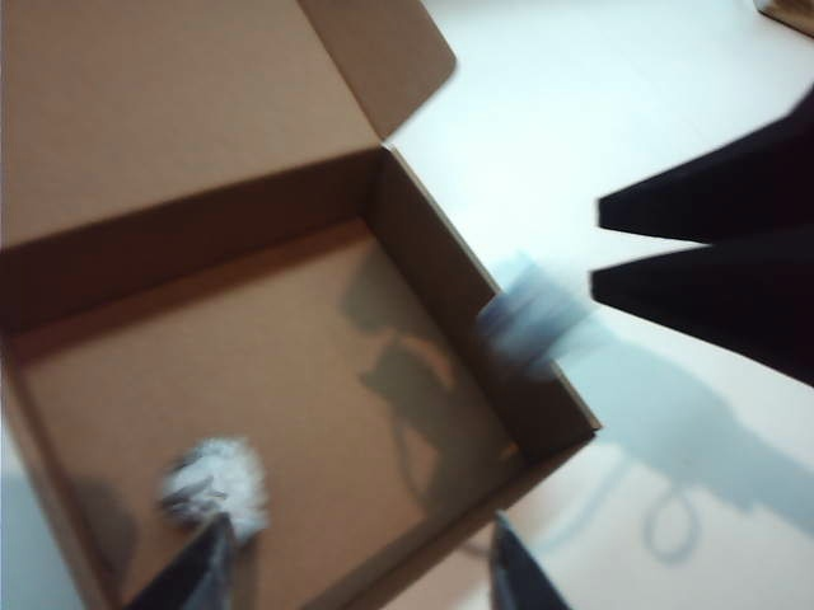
The depth of the cardboard box at pixel 224,266 is 31.6 cm.
Compared with the jaws, the cardboard box at pixel 224,266 is off to the left.
